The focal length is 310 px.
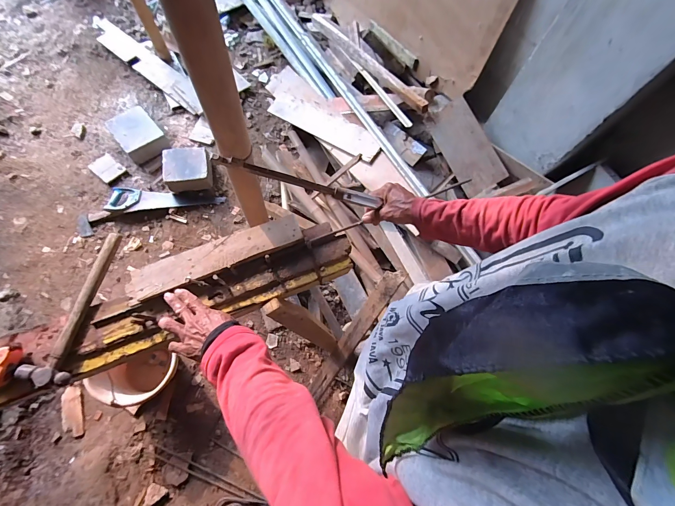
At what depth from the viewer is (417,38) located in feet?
5.47

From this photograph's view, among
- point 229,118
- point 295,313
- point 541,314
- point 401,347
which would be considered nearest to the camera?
point 541,314

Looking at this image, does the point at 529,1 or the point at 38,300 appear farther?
the point at 38,300

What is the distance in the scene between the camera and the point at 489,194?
1.42 meters

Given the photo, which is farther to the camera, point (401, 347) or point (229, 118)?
point (229, 118)

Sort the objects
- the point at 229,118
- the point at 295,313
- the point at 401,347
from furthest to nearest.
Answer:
the point at 295,313 → the point at 229,118 → the point at 401,347

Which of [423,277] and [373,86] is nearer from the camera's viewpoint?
[423,277]

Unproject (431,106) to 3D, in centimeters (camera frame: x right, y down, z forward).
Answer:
(50.7, -79.3, 165.2)

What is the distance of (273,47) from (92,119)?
1.22 metres

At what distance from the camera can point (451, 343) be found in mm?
122

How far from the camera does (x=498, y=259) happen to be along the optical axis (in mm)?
335

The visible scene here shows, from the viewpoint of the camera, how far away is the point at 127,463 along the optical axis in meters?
1.16

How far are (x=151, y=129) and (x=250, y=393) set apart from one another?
1.84m

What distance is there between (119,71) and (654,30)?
2672 millimetres

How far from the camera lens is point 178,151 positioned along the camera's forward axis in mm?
1633

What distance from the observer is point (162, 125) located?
1872 mm

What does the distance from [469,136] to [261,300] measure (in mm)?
1231

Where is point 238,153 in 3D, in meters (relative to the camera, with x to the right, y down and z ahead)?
(-0.182, -0.184, 0.564)

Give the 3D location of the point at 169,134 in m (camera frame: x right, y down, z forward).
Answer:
(-1.003, -0.712, 1.828)

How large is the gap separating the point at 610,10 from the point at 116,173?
214.9 centimetres

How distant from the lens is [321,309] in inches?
44.30

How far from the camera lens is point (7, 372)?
1.640 ft

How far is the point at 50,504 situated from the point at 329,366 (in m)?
1.12
